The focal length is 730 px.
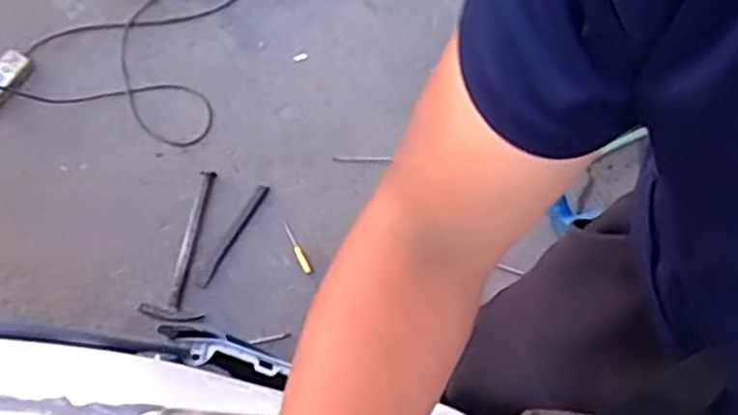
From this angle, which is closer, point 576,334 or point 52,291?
point 576,334

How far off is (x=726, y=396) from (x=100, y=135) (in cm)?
143.0

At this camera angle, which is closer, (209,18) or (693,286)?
(693,286)

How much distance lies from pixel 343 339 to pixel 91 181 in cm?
131.1

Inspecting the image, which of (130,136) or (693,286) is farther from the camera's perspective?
(130,136)

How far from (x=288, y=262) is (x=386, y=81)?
460mm

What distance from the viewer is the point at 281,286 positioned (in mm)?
1437

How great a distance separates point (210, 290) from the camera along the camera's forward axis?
143.2cm

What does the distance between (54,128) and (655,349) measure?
55.84 inches

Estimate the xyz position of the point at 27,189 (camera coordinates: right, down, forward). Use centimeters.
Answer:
(-72.1, -3.8, 154.5)

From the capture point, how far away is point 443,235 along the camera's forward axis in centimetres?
37.7

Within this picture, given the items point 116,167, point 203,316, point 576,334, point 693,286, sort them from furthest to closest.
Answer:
point 116,167, point 203,316, point 576,334, point 693,286

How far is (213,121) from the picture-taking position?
1592mm

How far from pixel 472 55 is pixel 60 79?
1515mm

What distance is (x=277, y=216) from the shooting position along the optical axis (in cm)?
149.8

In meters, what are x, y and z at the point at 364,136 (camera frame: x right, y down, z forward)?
(-0.009, -0.151, 1.560)

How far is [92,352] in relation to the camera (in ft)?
2.439

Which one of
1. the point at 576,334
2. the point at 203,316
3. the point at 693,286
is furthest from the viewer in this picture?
the point at 203,316

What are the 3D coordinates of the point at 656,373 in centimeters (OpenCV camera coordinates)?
(20.5, 11.9, 52.1)

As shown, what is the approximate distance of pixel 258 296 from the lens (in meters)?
1.427

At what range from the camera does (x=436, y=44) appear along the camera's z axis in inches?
65.10

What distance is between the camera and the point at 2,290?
143.6cm

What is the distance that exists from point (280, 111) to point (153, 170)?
29.6cm
